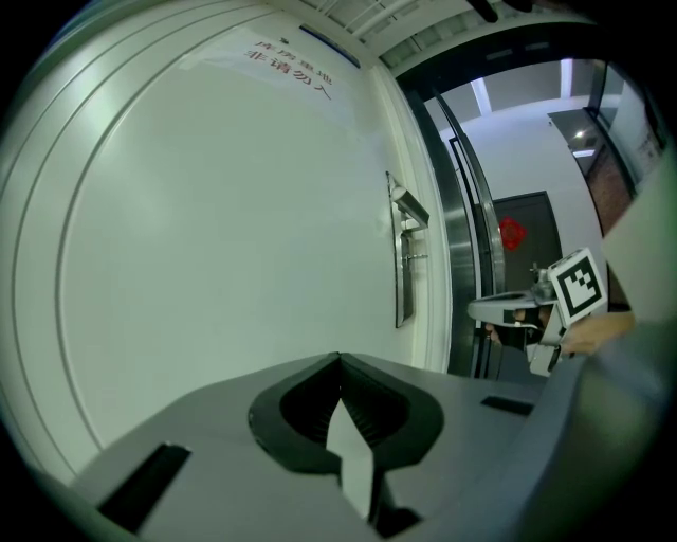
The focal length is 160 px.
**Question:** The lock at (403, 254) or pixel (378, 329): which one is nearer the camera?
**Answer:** Pixel (378, 329) is closer.

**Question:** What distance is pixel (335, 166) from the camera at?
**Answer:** About 8.5 inches.

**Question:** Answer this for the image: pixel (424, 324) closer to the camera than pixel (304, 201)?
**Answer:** No

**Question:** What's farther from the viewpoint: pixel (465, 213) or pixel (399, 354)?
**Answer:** Pixel (465, 213).

